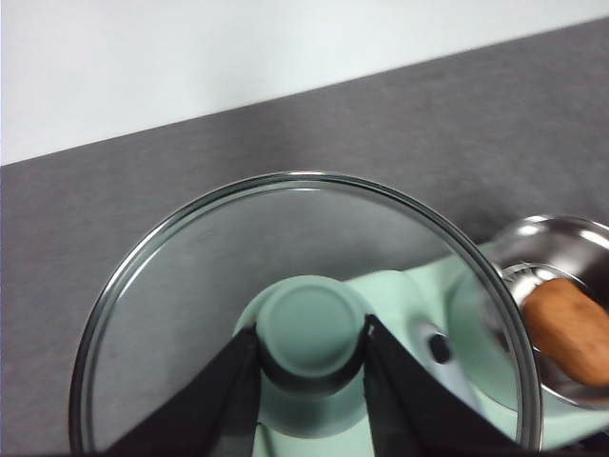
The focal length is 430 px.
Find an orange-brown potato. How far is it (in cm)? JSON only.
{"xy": [567, 324], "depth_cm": 33.1}
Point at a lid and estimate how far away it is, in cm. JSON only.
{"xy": [320, 251], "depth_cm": 48.4}
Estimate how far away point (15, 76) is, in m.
0.46
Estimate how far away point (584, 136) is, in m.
0.59
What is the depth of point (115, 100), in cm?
53.0
